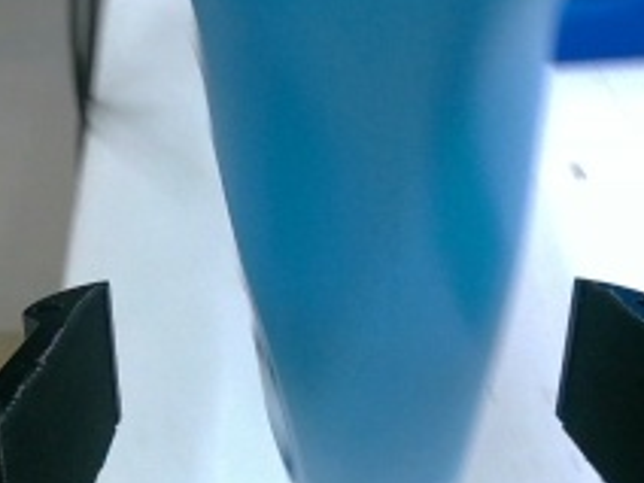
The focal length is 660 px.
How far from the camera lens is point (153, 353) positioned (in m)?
0.274

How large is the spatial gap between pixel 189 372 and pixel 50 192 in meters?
0.853

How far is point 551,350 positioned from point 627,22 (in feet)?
0.691

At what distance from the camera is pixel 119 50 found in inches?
16.02

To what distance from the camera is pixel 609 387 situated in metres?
0.087

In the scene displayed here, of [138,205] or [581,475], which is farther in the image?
[138,205]

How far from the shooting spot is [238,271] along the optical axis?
0.304 metres

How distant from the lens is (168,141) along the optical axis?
1.170 ft

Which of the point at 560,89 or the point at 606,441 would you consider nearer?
the point at 606,441

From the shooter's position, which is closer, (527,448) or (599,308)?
(599,308)

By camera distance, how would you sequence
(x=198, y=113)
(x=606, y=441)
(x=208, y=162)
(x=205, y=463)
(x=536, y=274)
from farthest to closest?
(x=198, y=113), (x=208, y=162), (x=536, y=274), (x=205, y=463), (x=606, y=441)

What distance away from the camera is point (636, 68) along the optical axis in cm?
40.8

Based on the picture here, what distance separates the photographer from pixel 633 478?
0.270 ft

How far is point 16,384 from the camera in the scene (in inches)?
2.72

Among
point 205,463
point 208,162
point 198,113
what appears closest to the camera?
point 205,463

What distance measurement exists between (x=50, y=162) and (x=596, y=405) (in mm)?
1101

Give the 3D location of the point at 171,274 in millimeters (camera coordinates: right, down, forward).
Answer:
(-70, 15, 300)

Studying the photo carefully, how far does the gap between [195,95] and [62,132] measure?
32.56 inches

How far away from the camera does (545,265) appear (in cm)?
31.3

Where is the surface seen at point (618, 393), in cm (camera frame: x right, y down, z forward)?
(3.7, 1.9, 8.5)

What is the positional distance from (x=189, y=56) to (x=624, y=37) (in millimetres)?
252

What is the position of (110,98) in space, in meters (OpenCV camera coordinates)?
(-0.122, -0.082, 0.378)

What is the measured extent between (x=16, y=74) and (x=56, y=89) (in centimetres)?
9.1
